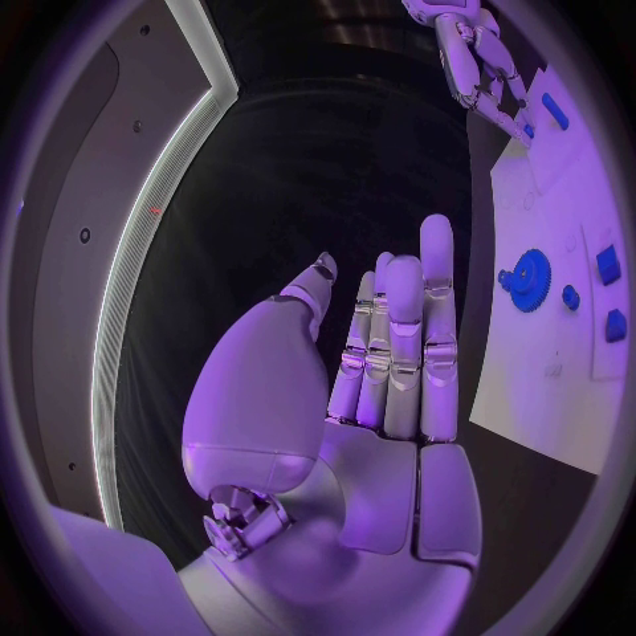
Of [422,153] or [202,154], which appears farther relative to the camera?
[202,154]

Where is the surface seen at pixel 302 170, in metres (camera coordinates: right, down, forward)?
(-0.076, -0.524, 0.692)

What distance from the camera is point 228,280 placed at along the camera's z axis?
674 mm

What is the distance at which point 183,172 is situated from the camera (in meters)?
0.92

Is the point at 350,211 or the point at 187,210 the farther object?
the point at 187,210

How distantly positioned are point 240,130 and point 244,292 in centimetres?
95.8

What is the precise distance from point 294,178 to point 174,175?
98.4cm

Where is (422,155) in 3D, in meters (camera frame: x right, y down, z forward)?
(0.445, -0.572, 0.591)

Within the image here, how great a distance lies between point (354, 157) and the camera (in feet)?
2.15

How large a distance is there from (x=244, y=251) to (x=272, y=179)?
30.5 centimetres

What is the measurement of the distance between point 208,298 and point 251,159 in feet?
2.05

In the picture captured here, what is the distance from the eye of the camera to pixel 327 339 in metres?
0.57

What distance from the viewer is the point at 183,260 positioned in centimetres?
75.6

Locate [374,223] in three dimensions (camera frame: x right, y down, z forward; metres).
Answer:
(0.193, -0.273, 0.594)

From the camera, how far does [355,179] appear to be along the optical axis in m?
0.64

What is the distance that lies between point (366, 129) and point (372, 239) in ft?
1.70

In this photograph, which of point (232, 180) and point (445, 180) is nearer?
point (445, 180)

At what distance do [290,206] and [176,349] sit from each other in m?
0.72

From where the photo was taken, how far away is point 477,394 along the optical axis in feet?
0.60

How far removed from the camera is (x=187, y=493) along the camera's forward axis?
1.914 feet

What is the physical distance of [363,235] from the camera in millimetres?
593
